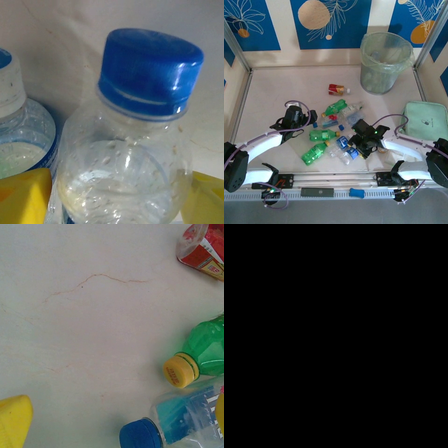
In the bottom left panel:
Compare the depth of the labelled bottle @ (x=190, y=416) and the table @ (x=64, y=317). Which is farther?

table

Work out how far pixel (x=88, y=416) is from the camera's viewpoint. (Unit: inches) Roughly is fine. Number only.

6

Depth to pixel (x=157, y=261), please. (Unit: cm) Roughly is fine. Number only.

25

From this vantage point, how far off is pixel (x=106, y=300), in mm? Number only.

201

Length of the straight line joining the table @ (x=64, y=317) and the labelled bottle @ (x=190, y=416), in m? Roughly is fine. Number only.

0.14

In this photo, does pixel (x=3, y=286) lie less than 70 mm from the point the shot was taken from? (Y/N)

N.

